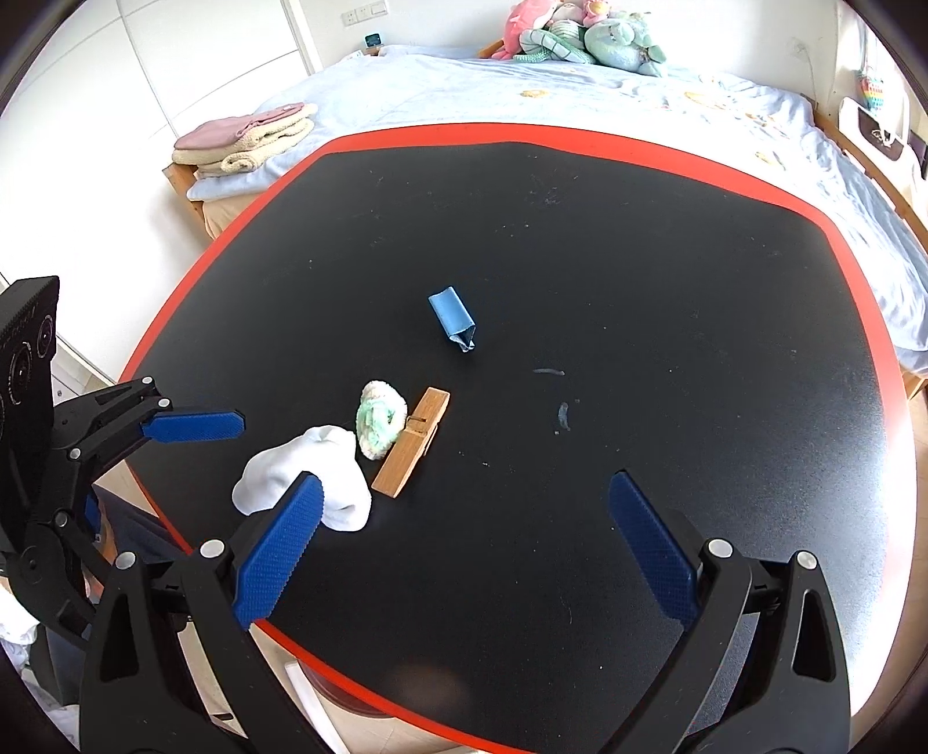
On screen, is the white crumpled wad at x=333, y=466 positioned down or up compared with the blue clip? Format: JSON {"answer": "down"}
What displacement of the white crumpled wad at x=333, y=466, in camera-frame left/right, up/down and forward/back, would make it coincide with the wooden clothespin at x=412, y=444? Report lengths in cm. Count right and down and forward as positive. Format: JSON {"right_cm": 3.0, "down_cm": -0.6, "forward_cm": 2.4}
